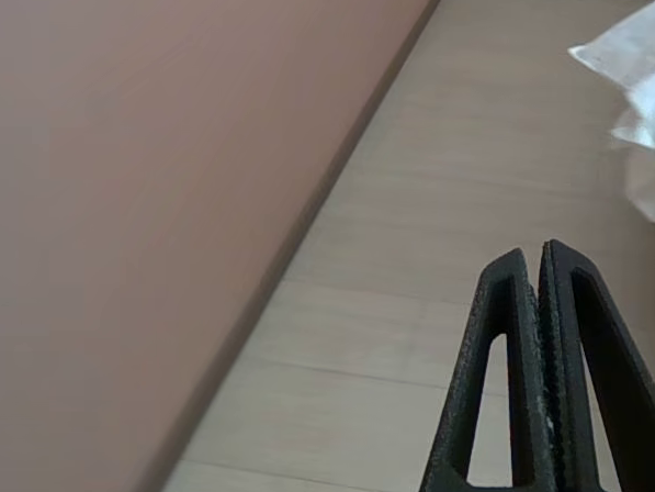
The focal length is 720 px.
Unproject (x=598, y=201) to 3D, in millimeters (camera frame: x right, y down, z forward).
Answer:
(558, -94, 1416)

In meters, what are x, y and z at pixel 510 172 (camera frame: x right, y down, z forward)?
(0.398, -0.159, 1.527)

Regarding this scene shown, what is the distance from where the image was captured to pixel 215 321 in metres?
1.116

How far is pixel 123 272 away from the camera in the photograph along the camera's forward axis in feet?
2.891

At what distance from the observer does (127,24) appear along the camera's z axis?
2.786 feet

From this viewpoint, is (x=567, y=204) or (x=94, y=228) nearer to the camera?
(x=94, y=228)

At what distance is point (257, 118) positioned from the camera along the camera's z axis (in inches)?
46.38

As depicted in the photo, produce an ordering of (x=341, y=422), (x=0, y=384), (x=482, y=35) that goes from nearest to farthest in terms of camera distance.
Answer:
(x=0, y=384), (x=341, y=422), (x=482, y=35)

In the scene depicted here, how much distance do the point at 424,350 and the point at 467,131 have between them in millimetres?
732

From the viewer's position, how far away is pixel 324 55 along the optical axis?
1426 millimetres

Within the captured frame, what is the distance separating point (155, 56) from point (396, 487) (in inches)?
24.10

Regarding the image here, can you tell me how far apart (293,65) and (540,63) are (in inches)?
37.99

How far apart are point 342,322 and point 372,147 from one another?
0.569m

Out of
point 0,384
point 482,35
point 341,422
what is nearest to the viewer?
point 0,384

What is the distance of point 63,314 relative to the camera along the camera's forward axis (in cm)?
78.8

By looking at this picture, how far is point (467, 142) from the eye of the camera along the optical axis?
1644mm

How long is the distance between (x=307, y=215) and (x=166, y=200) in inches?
19.08

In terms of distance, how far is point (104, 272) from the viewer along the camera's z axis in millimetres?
850

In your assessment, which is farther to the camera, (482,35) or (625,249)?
(482,35)

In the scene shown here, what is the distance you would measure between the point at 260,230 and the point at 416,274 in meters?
0.280

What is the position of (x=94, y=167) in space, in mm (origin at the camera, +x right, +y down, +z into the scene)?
(-235, -79, 817)

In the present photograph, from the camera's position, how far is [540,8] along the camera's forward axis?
2.295m

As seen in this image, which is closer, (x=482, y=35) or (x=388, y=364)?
(x=388, y=364)
